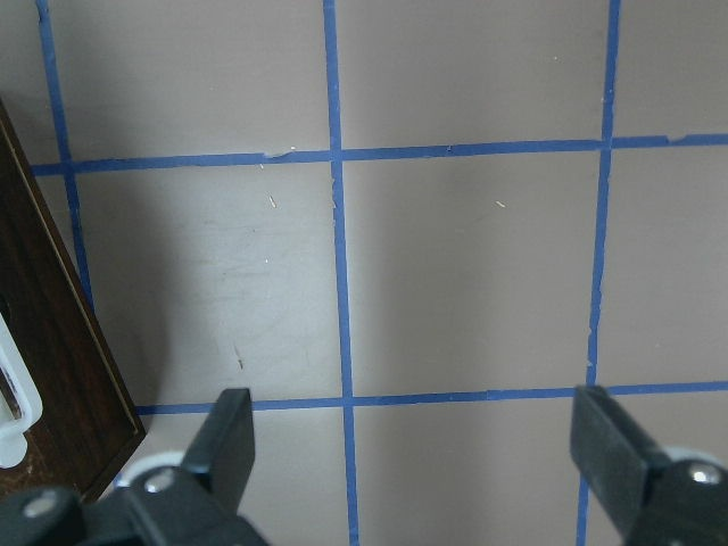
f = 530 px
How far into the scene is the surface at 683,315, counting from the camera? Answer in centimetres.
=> 50.3 centimeters
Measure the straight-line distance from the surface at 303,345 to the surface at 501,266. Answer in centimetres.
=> 20.0 centimeters
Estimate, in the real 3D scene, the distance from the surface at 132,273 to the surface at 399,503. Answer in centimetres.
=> 34.9 centimeters
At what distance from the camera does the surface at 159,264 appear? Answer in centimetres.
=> 48.8 centimeters
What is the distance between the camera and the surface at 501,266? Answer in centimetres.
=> 49.0 centimeters
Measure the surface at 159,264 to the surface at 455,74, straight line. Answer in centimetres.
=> 31.3 centimeters
